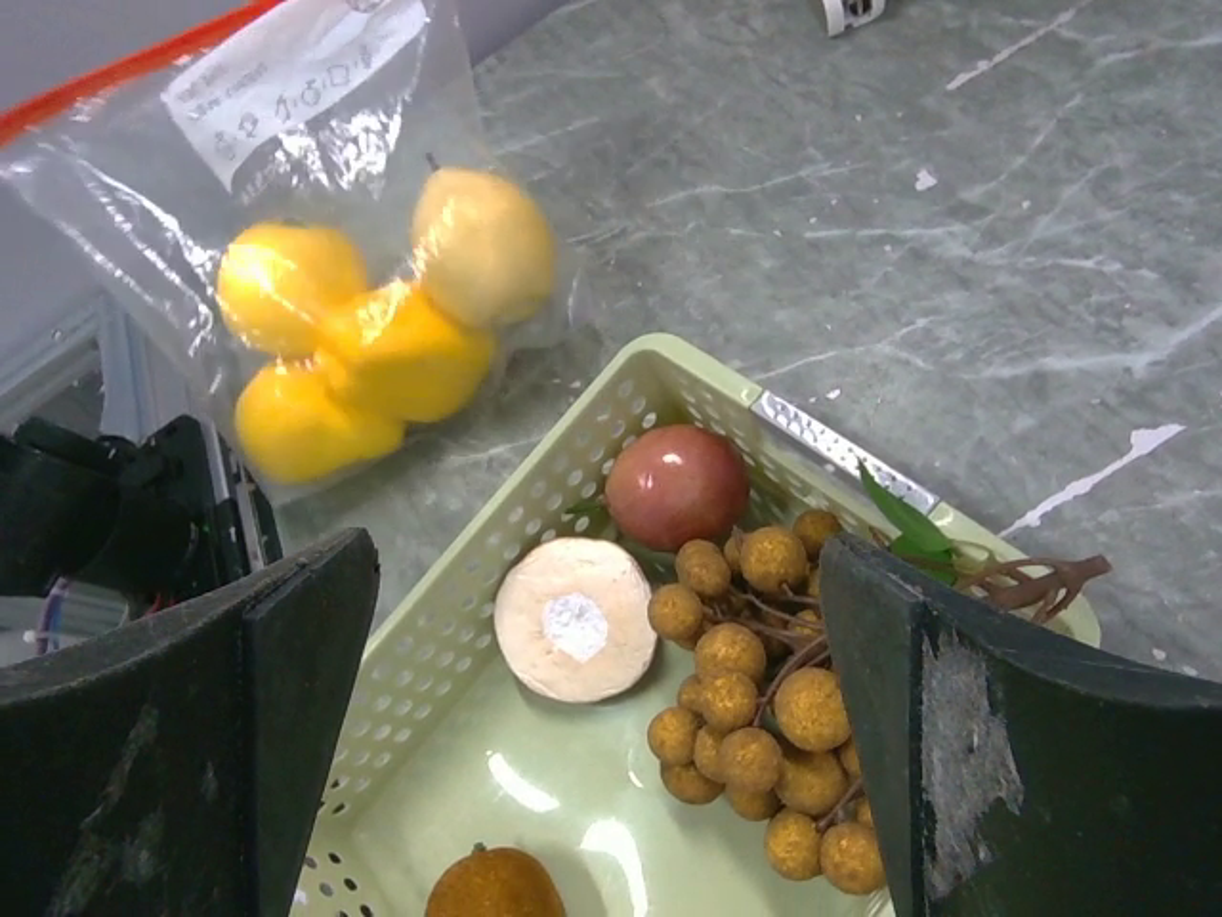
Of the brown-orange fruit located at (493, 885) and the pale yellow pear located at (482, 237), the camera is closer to the brown-orange fruit.
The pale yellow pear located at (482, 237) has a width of 7.1 cm.
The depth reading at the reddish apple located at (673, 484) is 32.8 cm.
